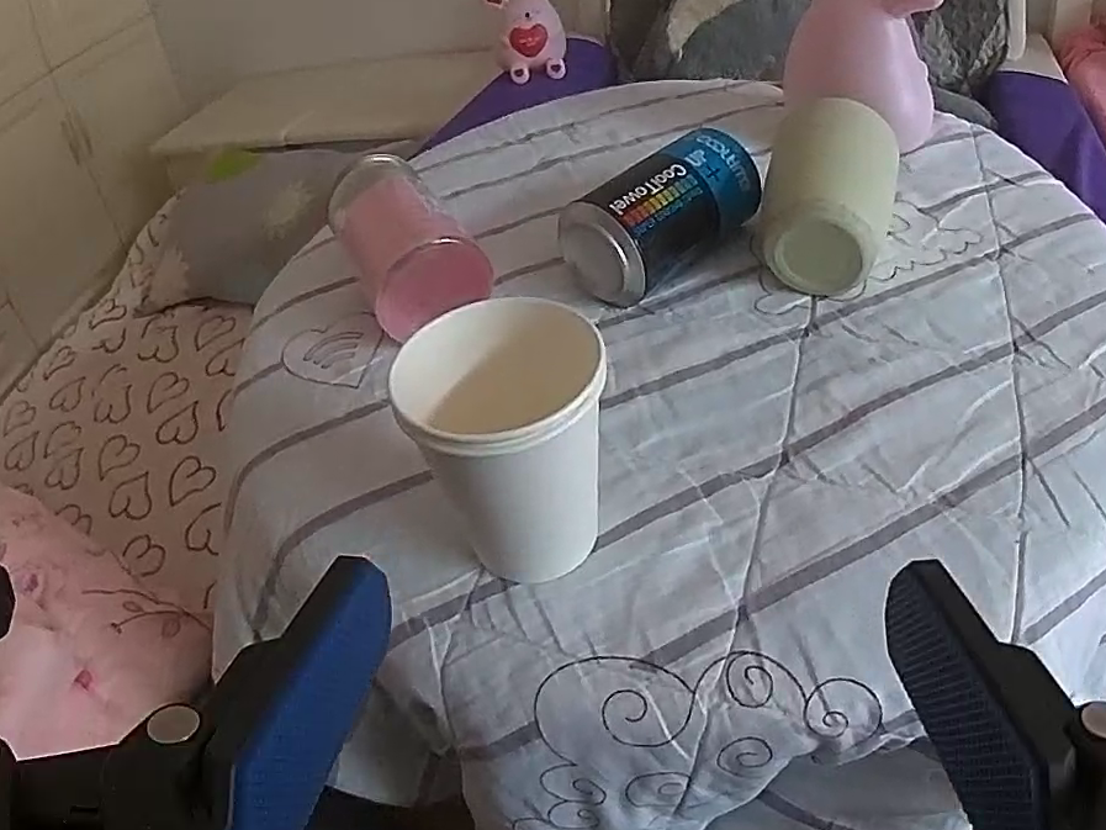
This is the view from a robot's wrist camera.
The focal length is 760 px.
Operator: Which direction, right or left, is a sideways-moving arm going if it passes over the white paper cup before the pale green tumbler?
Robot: Right.
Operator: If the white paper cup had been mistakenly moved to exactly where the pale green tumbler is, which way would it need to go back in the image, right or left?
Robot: Left.
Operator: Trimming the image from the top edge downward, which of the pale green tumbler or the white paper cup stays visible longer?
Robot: The white paper cup.
